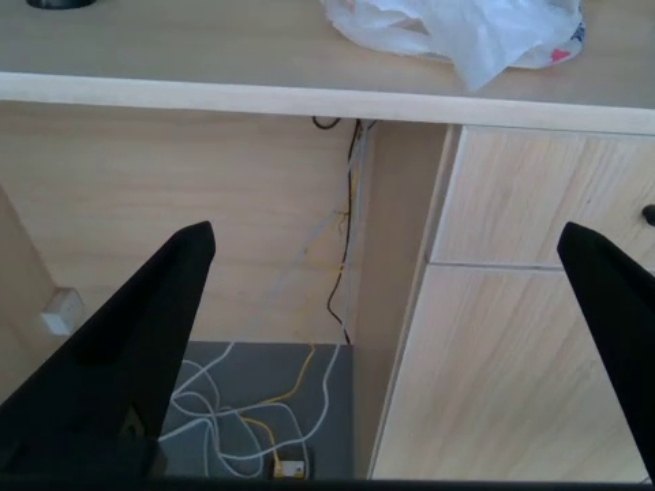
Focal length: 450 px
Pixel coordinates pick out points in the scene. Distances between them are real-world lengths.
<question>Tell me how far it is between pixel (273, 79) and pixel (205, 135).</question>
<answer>0.606m</answer>
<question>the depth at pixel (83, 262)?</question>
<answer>1.082m</answer>
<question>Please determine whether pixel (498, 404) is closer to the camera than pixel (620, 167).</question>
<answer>no</answer>
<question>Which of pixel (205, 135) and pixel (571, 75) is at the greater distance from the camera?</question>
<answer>pixel (205, 135)</answer>
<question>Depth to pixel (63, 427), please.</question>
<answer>0.069m</answer>
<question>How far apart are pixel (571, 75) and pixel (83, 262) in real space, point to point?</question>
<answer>1.075m</answer>
